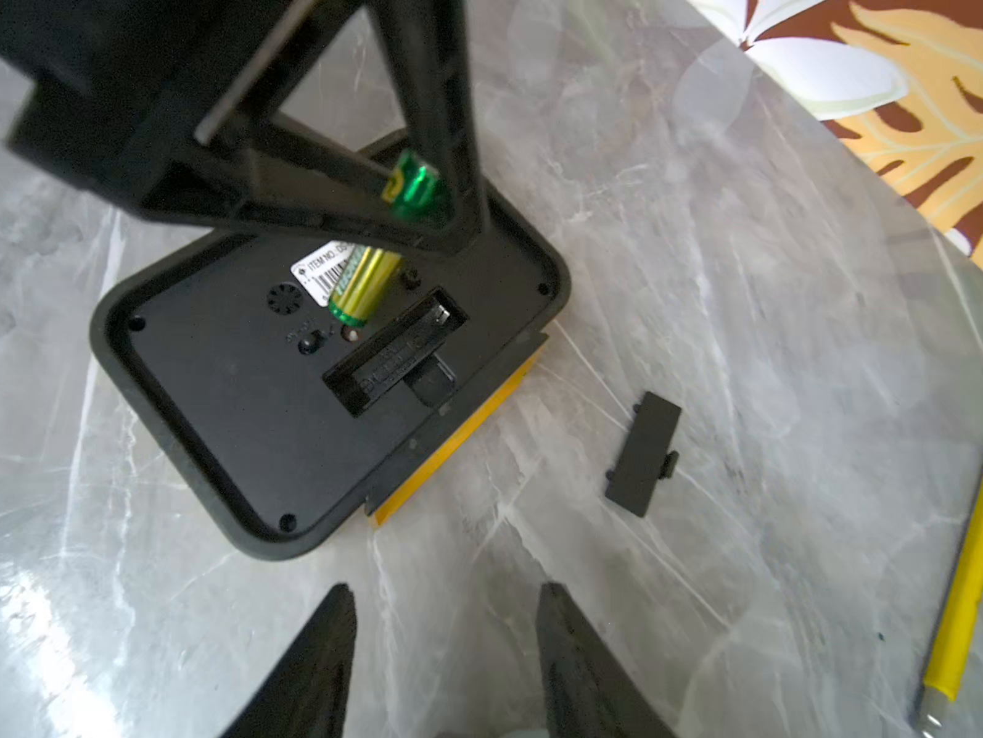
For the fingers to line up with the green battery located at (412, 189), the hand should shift 1 centimetre left.
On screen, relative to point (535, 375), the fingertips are lower.
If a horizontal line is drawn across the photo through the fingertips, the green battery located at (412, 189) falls above it.
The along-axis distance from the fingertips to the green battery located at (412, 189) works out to 5 centimetres.
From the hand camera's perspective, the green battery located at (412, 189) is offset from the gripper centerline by 8 centimetres up.
